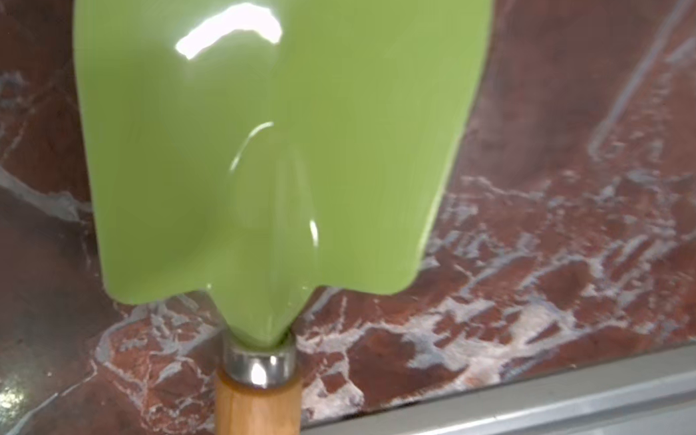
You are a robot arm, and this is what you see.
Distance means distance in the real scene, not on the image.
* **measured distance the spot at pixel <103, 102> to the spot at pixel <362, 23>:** 46 mm
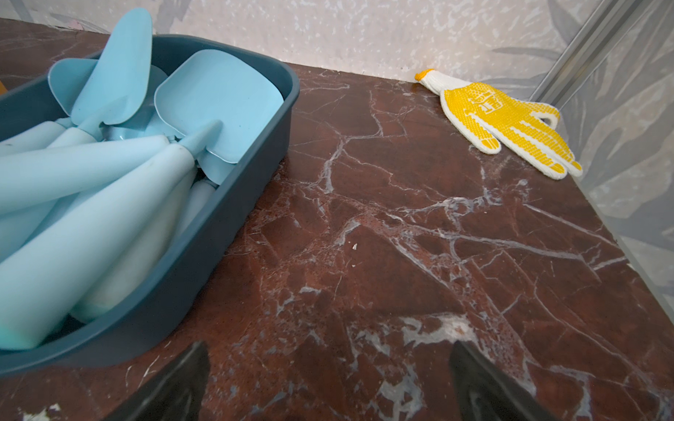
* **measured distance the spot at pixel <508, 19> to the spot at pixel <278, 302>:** 448 mm
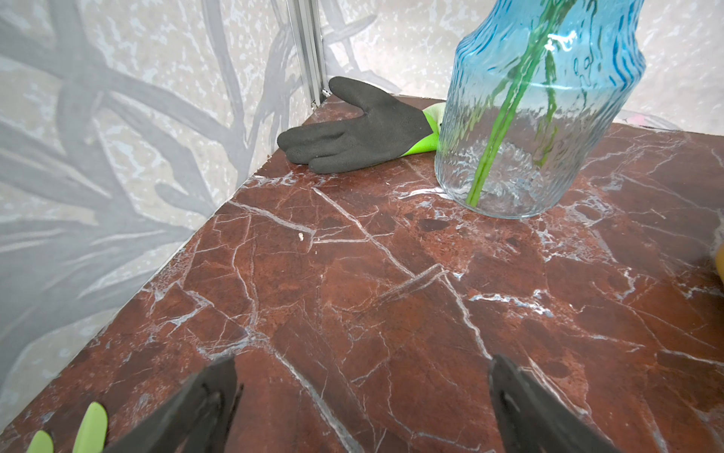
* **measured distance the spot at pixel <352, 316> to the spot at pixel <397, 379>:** 48 mm
